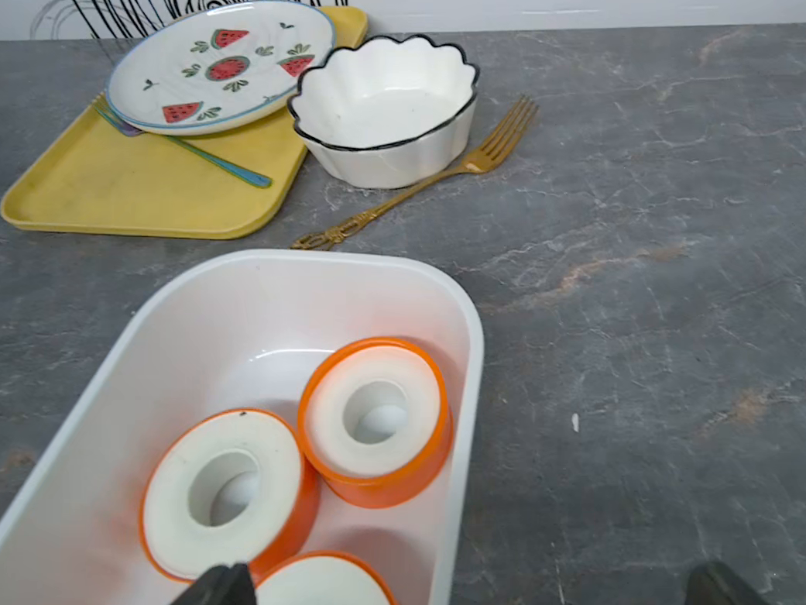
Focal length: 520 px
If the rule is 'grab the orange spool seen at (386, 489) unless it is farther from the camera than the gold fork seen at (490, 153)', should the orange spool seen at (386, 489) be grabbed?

yes

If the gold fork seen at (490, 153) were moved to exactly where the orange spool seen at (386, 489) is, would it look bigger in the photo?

yes

